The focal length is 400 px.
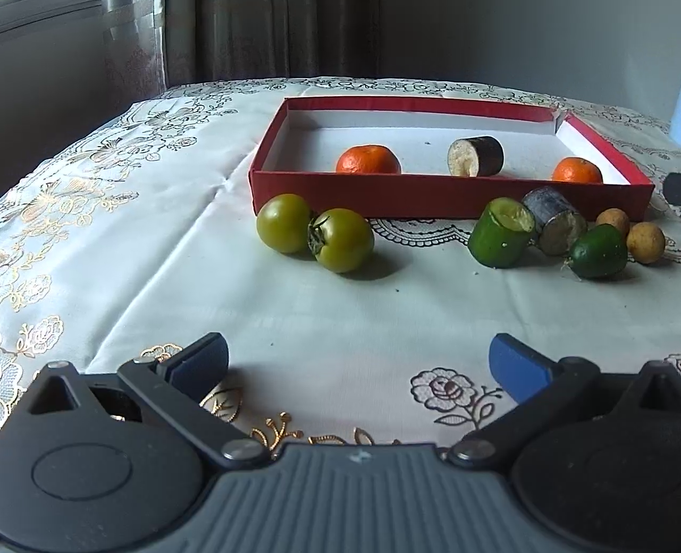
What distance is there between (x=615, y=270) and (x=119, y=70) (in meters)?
0.86

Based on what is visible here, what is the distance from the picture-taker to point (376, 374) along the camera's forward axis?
0.524 ft

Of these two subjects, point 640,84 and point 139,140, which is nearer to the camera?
point 139,140

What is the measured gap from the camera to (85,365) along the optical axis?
157 mm

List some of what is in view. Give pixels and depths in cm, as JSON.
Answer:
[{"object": "tablecloth", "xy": [158, 287], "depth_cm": 20.5}]

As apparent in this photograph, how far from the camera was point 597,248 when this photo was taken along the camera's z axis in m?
0.19

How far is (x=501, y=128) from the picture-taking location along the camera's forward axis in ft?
1.27

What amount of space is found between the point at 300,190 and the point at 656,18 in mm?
1193

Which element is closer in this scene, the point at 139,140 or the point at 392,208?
the point at 392,208

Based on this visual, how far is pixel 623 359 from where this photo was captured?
15.6 centimetres

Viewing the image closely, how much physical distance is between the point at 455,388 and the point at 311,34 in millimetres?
1006

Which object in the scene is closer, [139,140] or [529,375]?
[529,375]

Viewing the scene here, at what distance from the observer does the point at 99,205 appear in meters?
0.28

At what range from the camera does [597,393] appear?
8.1 centimetres

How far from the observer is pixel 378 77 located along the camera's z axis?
49.91 inches

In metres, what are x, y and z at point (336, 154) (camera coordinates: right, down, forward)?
(-0.004, -0.106, 0.335)

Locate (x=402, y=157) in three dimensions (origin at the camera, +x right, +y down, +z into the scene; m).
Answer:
(0.054, -0.103, 0.330)

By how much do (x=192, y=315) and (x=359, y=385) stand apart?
0.09m
